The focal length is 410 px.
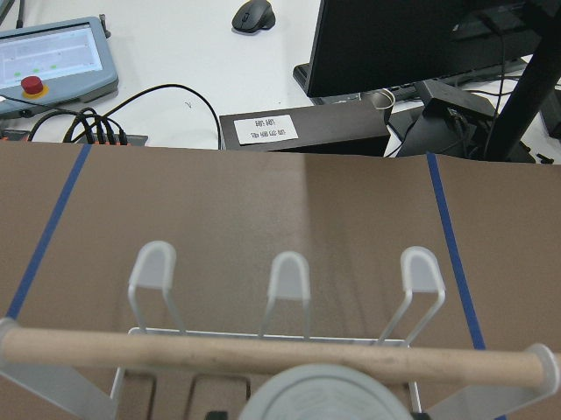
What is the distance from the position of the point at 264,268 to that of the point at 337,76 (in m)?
0.243

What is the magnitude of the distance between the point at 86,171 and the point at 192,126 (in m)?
0.235

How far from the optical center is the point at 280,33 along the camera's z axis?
829mm

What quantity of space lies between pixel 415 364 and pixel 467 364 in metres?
0.023

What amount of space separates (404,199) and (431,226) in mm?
41

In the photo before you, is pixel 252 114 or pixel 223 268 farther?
pixel 252 114

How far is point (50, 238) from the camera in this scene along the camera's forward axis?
15.34 inches

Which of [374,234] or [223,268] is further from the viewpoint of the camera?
[374,234]

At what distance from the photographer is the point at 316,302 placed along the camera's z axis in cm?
36.4

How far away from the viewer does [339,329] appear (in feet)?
1.148

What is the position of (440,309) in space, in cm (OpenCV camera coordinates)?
(14.4, 9.1, 36.6)

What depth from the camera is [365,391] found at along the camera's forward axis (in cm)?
15.0

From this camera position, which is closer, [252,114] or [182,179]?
[182,179]

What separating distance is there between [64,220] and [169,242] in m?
0.109

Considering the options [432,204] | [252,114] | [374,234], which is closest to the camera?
[374,234]

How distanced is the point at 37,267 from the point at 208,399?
202 millimetres

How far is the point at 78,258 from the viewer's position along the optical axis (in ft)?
1.240

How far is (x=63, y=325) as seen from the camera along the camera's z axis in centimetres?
33.9

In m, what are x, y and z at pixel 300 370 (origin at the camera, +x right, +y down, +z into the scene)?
(0.007, 0.063, 0.157)

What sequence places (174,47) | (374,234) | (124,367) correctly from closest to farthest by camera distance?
(124,367), (374,234), (174,47)

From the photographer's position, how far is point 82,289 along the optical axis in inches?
14.15

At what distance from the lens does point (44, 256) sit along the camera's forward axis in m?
0.377

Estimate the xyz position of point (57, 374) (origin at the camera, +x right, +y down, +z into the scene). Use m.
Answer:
(-0.115, 0.085, 0.206)
